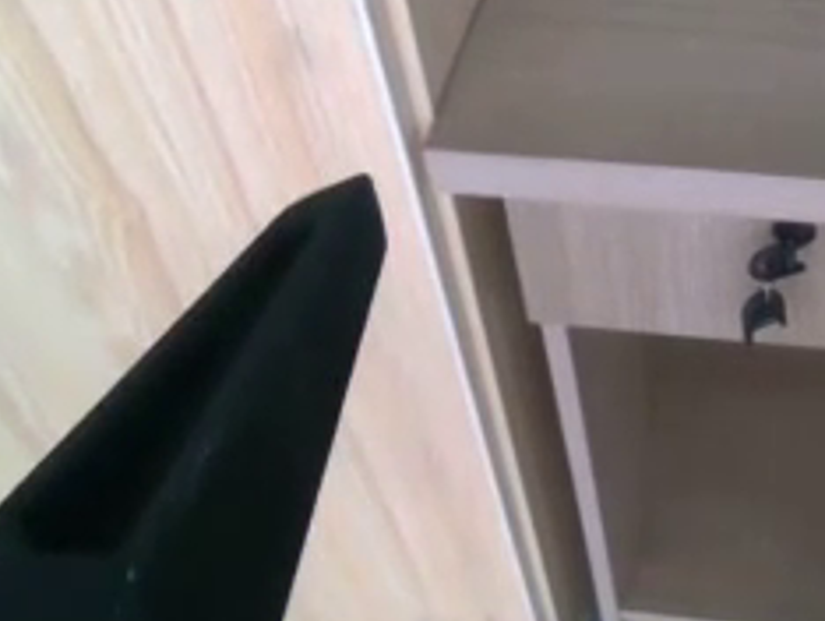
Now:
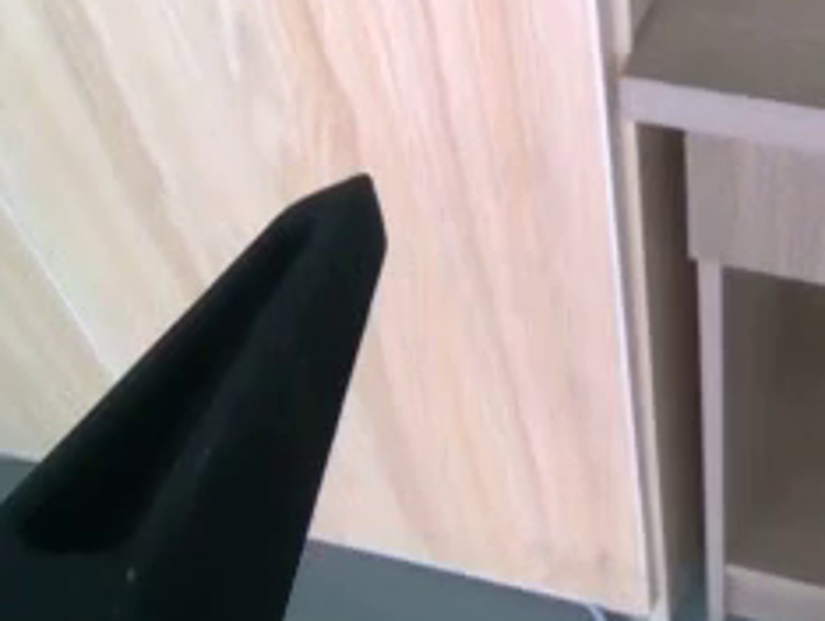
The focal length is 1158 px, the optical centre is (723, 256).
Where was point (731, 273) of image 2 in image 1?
[577, 333]
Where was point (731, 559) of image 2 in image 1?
[624, 605]
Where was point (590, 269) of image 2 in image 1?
[425, 345]
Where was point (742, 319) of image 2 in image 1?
[599, 374]
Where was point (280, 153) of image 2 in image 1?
[72, 258]
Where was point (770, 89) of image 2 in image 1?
[583, 148]
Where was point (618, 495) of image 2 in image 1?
[494, 562]
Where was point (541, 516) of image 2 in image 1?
[418, 591]
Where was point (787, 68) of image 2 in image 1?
[601, 123]
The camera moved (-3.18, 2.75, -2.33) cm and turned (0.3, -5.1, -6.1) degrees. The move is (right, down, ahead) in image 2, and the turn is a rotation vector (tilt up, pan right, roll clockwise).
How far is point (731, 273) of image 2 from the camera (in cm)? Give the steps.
Match in image 1: (577, 333)
Lens distortion: small
Corrected for the turn = (577, 333) rotated by (-0.3, 5.1, 6.1) degrees = (673, 328)
Parallax in x = 673 - 731 = -58 px
Pixels from centre = 673 - 723 = -50 px
Depth = (focal length × move right - pixels from centre × move ahead) / parallax = (1158 × (-3.18) - (-50) × (-2.33)) / (-58) = (-3682.44 - 116.5) / (-58) = -3798.94 / (-58) = 65.5 cm
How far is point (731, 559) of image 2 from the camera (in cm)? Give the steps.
Match in image 1: (624, 605)
Lens distortion: small
Corrected for the turn = (624, 605) rotated by (-0.3, 5.1, 6.1) degrees = (690, 603)
Parallax in y = 603 - 559 = 44 px
Pixels from centre = 603 - 256 = 347 px
Depth = (focal length × move down - pixels from centre × move ahead) / parallax = (1158 × 2.75 - 347 × (-2.33)) / 44 = (3184.5 - (-808.51)) / 44 = 3993.01 / 44 = 90.8 cm
